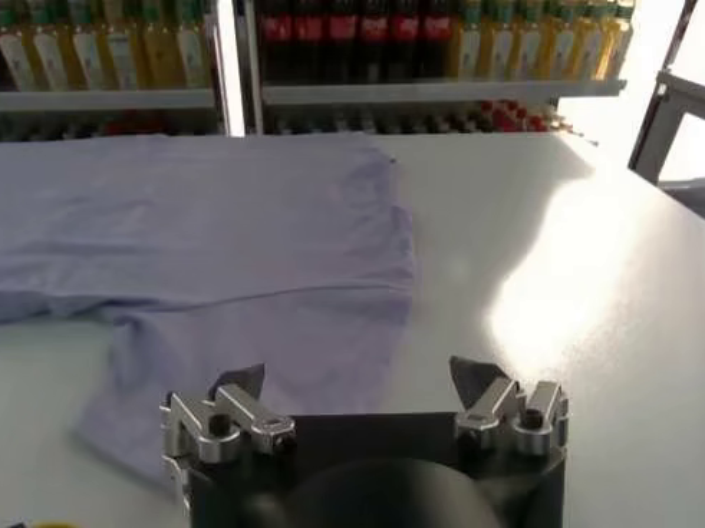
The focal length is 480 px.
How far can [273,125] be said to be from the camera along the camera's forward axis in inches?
51.64

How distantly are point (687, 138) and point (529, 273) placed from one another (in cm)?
228.0

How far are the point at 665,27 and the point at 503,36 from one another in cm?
102.1

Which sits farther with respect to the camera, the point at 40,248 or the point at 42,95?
the point at 42,95

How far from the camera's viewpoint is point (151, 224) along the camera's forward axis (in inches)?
16.92

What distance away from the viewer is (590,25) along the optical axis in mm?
1086

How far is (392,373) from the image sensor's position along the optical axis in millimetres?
292

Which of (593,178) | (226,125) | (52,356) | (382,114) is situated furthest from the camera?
(382,114)

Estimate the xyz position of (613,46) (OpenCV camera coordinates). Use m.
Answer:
(0.613, -0.511, 1.120)

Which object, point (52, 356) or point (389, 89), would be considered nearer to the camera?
point (52, 356)

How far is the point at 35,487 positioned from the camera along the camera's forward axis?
0.227 metres

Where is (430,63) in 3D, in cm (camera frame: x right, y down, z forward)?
(18.0, -46.5, 111.1)

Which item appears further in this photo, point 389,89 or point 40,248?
point 389,89

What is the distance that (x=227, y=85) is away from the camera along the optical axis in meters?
0.961

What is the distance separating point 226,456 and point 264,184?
0.389 m

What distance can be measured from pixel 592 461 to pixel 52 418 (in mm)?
292

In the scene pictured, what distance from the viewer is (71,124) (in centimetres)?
127.8

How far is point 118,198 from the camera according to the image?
0.467 m

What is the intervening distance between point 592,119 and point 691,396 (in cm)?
182.4

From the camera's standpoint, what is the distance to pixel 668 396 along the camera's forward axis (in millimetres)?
280

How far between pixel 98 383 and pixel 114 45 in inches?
37.97

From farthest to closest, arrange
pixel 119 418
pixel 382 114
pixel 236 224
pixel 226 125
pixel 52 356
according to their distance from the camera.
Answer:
pixel 382 114
pixel 226 125
pixel 236 224
pixel 52 356
pixel 119 418

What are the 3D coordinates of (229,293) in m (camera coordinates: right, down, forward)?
(-0.091, 0.022, 0.348)
